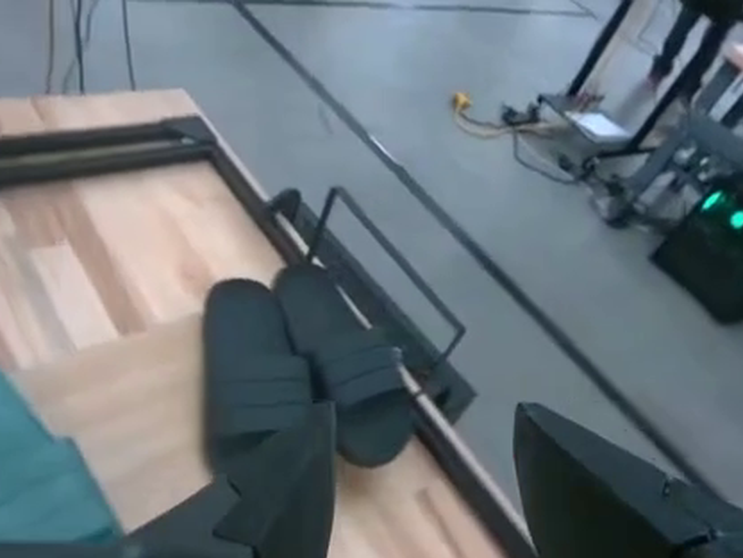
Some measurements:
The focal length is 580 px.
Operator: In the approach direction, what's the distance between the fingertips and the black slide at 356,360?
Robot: 16.1 inches
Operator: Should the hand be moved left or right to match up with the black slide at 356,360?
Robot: left
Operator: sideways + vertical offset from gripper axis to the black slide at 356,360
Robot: left 1.1 inches, then down 6.7 inches
